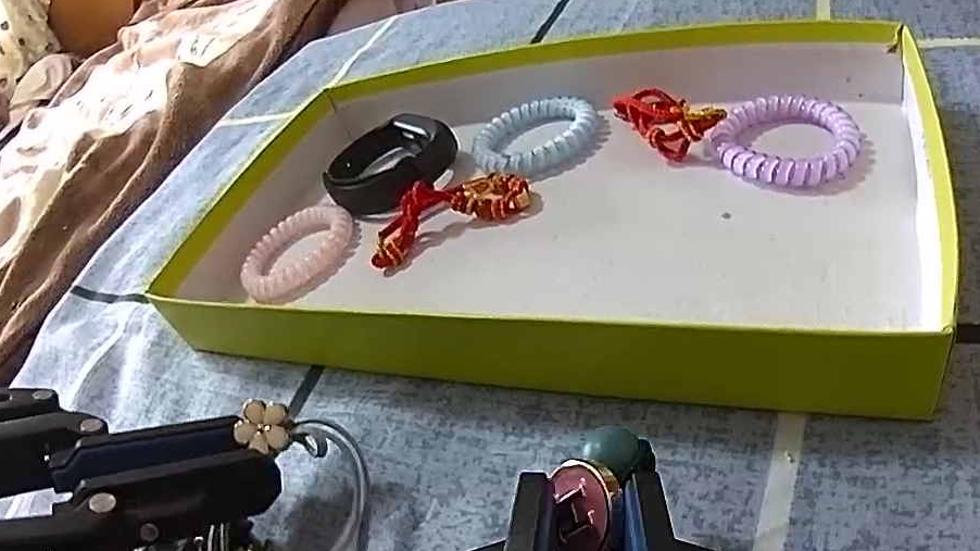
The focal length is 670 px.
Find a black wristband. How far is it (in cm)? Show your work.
Position in the image: (426, 145)
Endpoints: (335, 201), (447, 125)
Apparent size = √((447 - 335)² + (201 - 125)²) = 135 px
Actual size ≈ 5.6 cm
Depth = focal length × actual size / apparent size = 670 × 5.6 / 135 = 27.8 cm
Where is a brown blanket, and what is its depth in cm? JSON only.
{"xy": [234, 7], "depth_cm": 115.5}
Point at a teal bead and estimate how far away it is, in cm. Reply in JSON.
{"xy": [614, 449], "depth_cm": 12.5}
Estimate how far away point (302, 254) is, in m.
0.27
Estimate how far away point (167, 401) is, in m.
0.23
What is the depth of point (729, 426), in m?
0.16
